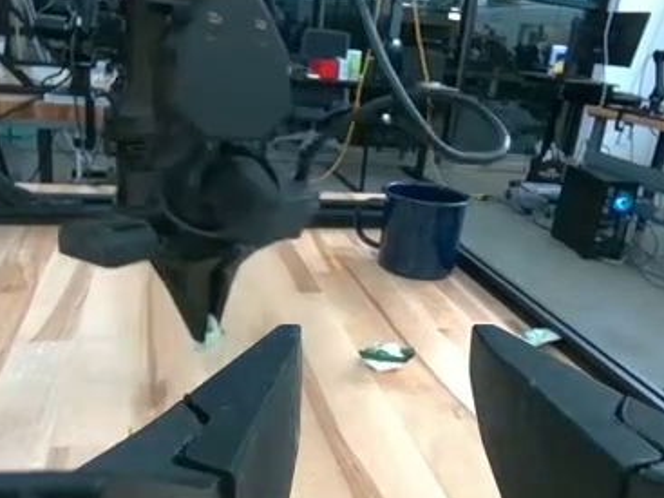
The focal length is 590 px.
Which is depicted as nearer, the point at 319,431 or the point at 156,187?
the point at 156,187

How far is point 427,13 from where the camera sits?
4.373 meters

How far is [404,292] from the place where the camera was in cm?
61.5

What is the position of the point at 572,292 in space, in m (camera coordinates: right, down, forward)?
(1.162, 0.210, 2.811)

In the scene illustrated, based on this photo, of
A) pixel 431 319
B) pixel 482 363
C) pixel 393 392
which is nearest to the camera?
pixel 482 363

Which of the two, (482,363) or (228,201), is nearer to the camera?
(482,363)

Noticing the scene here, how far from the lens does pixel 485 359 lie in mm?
102

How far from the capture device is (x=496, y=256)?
318.2cm

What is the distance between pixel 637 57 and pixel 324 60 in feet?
6.275

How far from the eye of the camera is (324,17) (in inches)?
166.38

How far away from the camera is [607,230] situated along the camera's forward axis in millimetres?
3296

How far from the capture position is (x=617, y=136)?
11.729ft

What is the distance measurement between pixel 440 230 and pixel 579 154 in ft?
11.358

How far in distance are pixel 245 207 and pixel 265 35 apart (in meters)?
0.089

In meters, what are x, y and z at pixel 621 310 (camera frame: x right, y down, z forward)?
(1.328, 0.282, 2.658)

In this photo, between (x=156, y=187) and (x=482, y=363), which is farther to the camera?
(x=156, y=187)

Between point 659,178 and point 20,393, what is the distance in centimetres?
348.0

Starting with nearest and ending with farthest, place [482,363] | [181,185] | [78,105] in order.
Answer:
[482,363], [181,185], [78,105]

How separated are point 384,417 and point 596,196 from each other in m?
3.264

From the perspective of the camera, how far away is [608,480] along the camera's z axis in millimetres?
65

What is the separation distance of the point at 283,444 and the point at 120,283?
0.522 meters

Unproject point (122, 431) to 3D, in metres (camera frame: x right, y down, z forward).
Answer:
(-0.130, 0.114, 0.367)

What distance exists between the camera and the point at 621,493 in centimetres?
6.2
